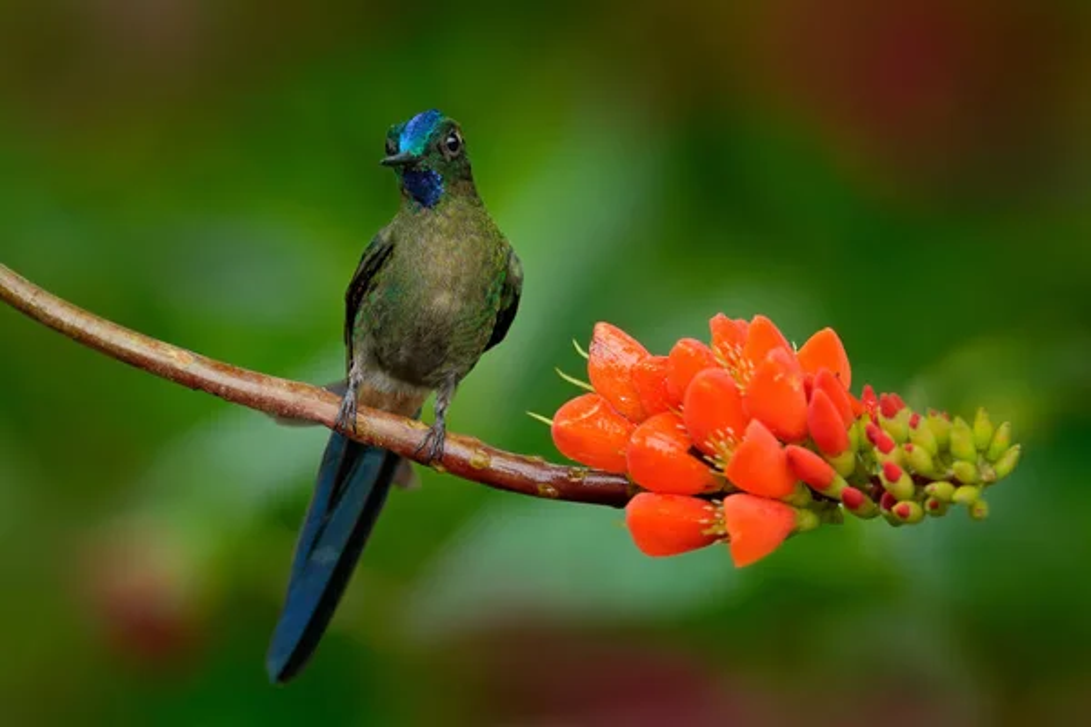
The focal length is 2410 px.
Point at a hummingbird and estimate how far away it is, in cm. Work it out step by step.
Pixel: (397, 360)
Edge pixels: (282, 682), (462, 137)
Span in pixels = sqrt((462 - 282)^2 + (682 - 137)^2) = 574 px
Physical span: about 11.9 cm
Depth = focal length * physical span / span in pixels = 2410 * 11.9 / 574 = 50.0 cm
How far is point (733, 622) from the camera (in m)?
0.614
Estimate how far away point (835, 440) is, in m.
0.369
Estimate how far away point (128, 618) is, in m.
0.646
